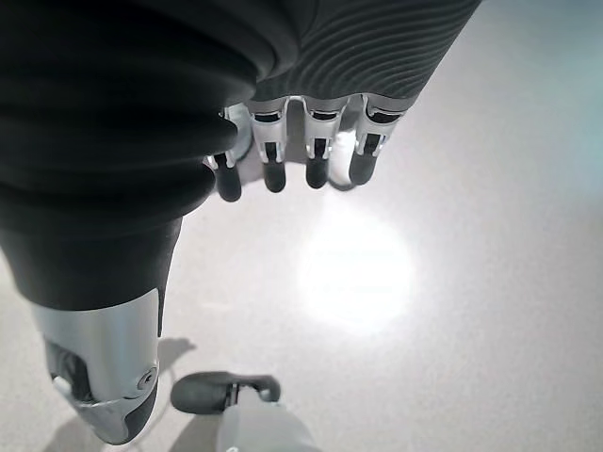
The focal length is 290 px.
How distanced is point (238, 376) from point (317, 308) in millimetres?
197

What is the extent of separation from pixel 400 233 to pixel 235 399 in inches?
17.95

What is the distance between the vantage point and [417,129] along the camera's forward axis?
2.309 feet

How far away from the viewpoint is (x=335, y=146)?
2.055 ft

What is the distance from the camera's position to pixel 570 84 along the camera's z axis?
73.3 centimetres

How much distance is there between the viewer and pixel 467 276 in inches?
23.89

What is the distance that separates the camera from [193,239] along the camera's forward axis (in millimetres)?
634

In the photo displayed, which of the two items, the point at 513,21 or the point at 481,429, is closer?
the point at 481,429

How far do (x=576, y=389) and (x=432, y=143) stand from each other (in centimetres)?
57.8

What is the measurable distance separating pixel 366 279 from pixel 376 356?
151 millimetres

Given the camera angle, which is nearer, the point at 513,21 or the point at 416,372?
the point at 416,372

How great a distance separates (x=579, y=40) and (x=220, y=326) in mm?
1188

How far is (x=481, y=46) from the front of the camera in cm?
76.7

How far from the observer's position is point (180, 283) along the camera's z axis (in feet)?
2.001

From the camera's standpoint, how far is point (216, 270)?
2.028 ft

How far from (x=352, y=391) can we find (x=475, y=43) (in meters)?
0.913

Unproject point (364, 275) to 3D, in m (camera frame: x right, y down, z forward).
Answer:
(0.141, 0.096, 0.612)

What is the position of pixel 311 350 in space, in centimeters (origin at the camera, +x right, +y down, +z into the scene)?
(2.8, 23.8, 57.3)

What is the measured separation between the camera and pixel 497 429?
0.545 m

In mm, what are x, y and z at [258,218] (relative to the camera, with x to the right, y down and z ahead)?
(-86, -25, 648)

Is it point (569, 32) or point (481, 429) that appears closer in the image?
point (481, 429)
